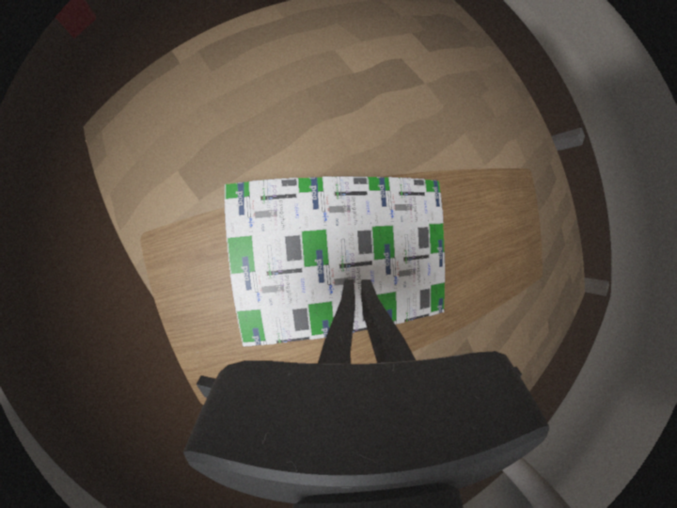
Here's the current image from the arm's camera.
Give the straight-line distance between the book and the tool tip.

2.8 inches

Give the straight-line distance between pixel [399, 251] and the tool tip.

3.8 inches

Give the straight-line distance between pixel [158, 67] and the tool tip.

14.2 inches

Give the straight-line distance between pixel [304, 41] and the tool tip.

11.9 inches

